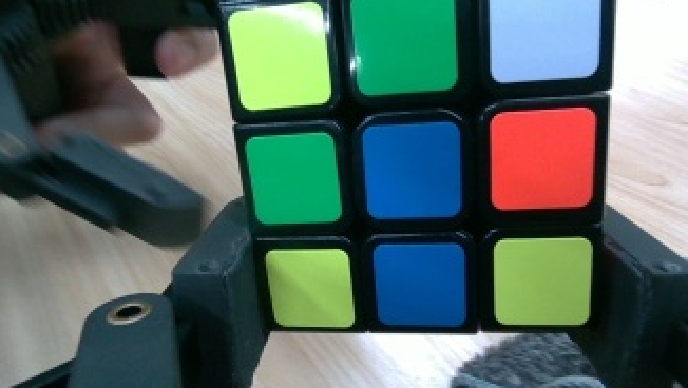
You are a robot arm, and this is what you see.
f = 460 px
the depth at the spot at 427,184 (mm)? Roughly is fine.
The camera is 73 millimeters from the spot at 427,184.

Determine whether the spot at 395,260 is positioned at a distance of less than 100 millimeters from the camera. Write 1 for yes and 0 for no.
1

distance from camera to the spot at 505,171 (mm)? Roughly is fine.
It's roughly 70 millimeters from the lens.

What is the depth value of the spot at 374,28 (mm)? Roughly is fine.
Estimated at 68 millimeters.

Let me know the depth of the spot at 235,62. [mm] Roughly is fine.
Around 74 millimeters.

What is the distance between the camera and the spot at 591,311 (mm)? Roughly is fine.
Approximately 75 millimeters.

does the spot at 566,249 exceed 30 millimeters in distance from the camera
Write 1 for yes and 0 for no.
1

